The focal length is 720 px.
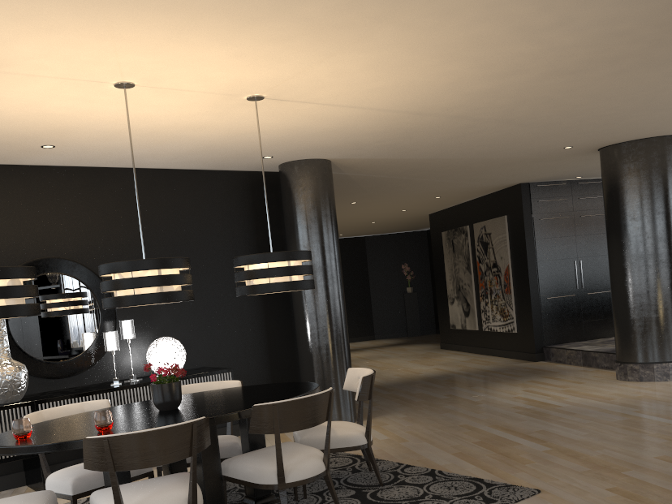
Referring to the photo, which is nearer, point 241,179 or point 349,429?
point 349,429

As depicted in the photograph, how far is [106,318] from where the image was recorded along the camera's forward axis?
6593 mm

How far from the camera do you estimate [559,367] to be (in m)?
9.93

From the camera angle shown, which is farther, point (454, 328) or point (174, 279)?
point (454, 328)

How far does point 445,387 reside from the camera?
30.0 ft

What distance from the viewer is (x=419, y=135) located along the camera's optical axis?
22.0 feet

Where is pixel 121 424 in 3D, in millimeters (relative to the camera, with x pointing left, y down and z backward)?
(1189, 956, -3929)

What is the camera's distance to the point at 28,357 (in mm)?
6159

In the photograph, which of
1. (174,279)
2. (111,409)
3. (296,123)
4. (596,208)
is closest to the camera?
(174,279)

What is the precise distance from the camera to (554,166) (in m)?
9.59

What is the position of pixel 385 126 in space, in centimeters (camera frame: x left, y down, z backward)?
(-43, -106, -622)

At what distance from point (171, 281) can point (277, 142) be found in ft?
8.43

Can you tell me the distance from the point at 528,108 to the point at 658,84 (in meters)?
1.00

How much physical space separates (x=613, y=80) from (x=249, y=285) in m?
3.11

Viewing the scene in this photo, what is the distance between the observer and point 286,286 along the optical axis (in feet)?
15.3

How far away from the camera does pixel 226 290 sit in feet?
24.2

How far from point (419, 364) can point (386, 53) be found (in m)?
8.44

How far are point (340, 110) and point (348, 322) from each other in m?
13.4

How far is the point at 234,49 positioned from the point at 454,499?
2935mm

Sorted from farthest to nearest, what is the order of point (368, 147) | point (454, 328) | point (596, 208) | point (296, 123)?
point (454, 328), point (596, 208), point (368, 147), point (296, 123)

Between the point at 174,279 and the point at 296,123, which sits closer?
the point at 174,279

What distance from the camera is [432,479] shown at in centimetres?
486

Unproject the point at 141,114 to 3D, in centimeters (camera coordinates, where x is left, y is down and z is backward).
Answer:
(134, -94, -512)
